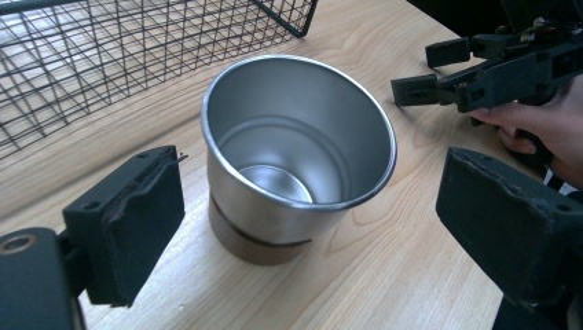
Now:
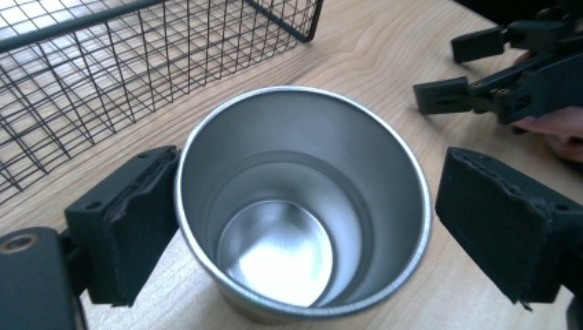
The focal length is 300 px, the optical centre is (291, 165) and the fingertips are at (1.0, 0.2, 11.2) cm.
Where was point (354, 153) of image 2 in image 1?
[336, 116]
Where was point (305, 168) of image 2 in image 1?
[296, 131]
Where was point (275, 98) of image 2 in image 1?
[273, 65]
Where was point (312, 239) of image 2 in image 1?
[299, 196]
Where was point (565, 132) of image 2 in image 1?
[512, 125]
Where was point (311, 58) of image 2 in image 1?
[304, 51]
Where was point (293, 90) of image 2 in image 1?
[289, 58]
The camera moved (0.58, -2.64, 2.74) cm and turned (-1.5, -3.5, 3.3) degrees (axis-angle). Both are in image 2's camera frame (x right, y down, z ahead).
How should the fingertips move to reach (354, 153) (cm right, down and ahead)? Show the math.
Same point in image 1: (336, 116)
Lens distortion: small
With the camera's turn undone = (336, 116) rotated by (1.5, 3.5, -3.3) degrees = (352, 104)
Disparity in y = 104 - 153 = -49 px
Pixels from centre = 104 - 165 = -61 px
Depth = (focal length × move down - pixels from centre × move ahead) / disparity = (300 × (-2.64) - (-61) × 2.74) / (-49) = (-792 - (-167.14)) / (-49) = -624.86 / (-49) = 12.8 cm
Right of the camera = (x - centre x) × depth / focal length = (354 - 291) × 12.8 / 300 = 2.7 cm
Down from the camera = (y - centre y) × depth / focal length = (153 - 165) × 12.8 / 300 = -0.5 cm
From the fingertips = (right, down, depth) - fingertips = (2.7, -0.5, 12.8) - (1.0, 0.2, 11.2) = (1.7, -0.7, 1.6) cm
Between the fingers? no
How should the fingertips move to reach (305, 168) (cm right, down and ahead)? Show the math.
Same point in image 1: (296, 131)
Lens distortion: small
With the camera's turn undone = (296, 131) rotated by (1.5, 3.5, -3.3) degrees = (312, 122)
Disparity in y = 122 - 168 = -46 px
Pixels from centre = 122 - 165 = -43 px
Depth = (focal length × move down - pixels from centre × move ahead) / disparity = (300 × (-2.64) - (-43) × 2.74) / (-46) = (-792 - (-117.82)) / (-46) = -674.18 / (-46) = 14.7 cm
Right of the camera = (x - centre x) × depth / focal length = (305 - 291) × 14.7 / 300 = 0.7 cm
Down from the camera = (y - centre y) × depth / focal length = (168 - 165) × 14.7 / 300 = 0.1 cm
From the fingertips = (right, down, depth) - fingertips = (0.7, 0.1, 14.7) - (1.0, 0.2, 11.2) = (-0.3, -0.1, 3.5) cm
Between the fingers? no
